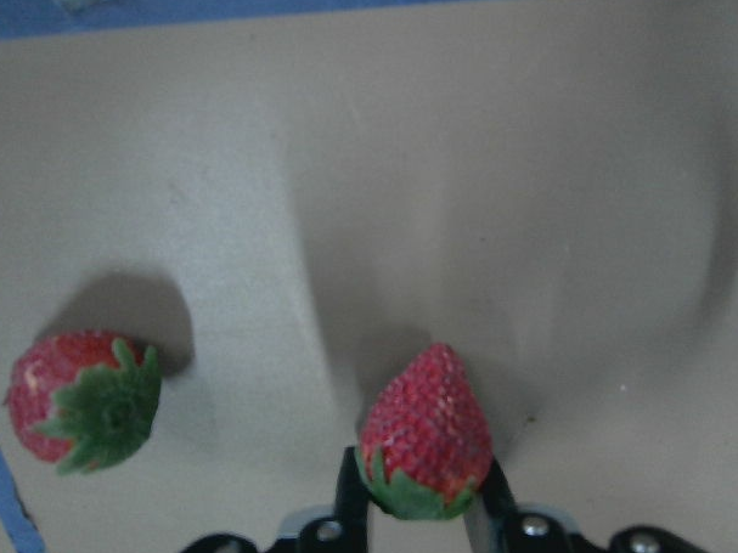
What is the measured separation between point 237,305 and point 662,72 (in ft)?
0.345

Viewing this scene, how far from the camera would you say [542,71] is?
0.371 ft

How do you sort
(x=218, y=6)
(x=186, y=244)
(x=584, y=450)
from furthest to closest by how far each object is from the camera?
1. (x=584, y=450)
2. (x=186, y=244)
3. (x=218, y=6)

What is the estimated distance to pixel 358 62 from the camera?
112mm

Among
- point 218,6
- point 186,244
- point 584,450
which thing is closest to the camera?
point 218,6

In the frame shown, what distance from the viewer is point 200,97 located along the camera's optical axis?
115 millimetres

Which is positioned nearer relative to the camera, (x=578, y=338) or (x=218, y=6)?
(x=218, y=6)

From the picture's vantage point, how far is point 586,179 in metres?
0.123

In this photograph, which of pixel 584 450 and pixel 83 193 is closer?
pixel 83 193

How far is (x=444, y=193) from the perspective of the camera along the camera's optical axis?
12.4 cm

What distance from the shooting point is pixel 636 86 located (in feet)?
0.375

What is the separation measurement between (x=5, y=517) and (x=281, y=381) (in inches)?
3.84

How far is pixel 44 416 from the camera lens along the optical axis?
11.6cm

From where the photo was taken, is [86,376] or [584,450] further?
[584,450]

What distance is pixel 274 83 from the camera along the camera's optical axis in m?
0.114

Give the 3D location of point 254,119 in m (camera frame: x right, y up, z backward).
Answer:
(-0.024, 0.032, -0.117)

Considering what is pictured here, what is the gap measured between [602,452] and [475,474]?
50mm

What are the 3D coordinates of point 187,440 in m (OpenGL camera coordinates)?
(-0.049, -0.045, -0.154)

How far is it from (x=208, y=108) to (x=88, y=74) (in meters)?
0.024

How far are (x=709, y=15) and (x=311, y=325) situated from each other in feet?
0.347

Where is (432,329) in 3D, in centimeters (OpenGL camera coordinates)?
(1.6, -1.3, -13.9)

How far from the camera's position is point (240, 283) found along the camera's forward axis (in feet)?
0.437

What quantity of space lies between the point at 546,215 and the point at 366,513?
77 millimetres
